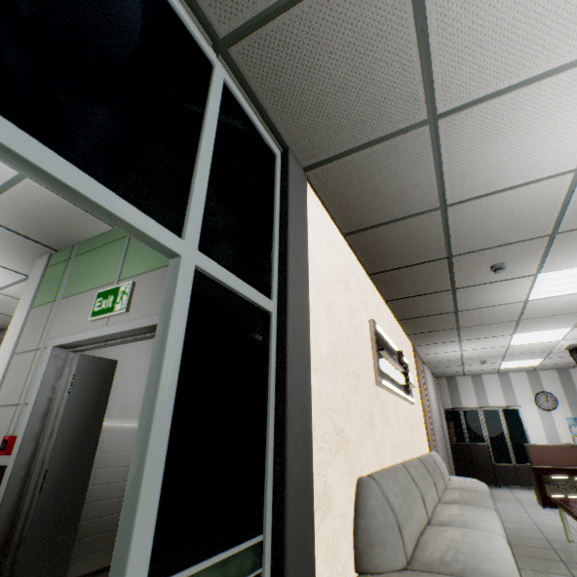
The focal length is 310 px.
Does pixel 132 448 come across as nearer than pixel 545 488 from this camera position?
Yes

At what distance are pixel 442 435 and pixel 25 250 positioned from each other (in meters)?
9.56

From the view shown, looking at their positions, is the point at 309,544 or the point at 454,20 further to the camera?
the point at 454,20

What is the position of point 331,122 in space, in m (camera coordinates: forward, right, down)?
(2.13, 0.30, -1.13)

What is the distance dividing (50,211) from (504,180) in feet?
13.4

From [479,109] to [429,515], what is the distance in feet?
11.4

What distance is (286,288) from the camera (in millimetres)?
1849

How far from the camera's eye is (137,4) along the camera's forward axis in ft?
4.38

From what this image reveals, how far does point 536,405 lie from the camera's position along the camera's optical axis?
31.4 ft

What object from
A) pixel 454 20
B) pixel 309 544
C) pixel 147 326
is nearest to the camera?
pixel 309 544

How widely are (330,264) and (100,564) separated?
4.26 meters

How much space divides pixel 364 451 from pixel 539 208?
108 inches

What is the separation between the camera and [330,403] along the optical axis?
2.14 meters

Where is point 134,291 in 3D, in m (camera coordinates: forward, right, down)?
(2.63, -1.28, 0.03)

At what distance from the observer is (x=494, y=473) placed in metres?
9.15

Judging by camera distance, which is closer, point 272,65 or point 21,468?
point 272,65

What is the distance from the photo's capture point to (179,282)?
1186mm

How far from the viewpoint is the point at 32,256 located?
3772 mm

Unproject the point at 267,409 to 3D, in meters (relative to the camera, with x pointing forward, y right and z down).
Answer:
(1.56, -0.10, 0.61)

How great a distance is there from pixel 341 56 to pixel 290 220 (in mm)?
958

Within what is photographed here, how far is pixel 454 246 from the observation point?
137 inches

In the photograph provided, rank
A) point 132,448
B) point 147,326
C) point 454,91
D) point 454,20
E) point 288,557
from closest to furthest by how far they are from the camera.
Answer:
1. point 288,557
2. point 454,20
3. point 454,91
4. point 147,326
5. point 132,448

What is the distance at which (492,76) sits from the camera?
1.85 metres
